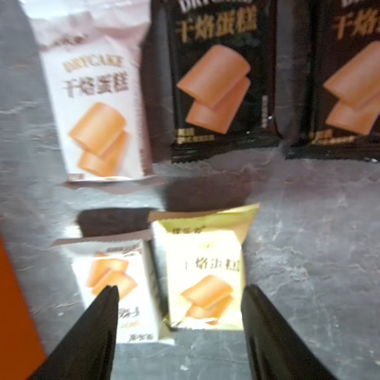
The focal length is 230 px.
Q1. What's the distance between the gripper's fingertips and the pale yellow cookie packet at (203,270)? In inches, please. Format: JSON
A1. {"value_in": 1.3}

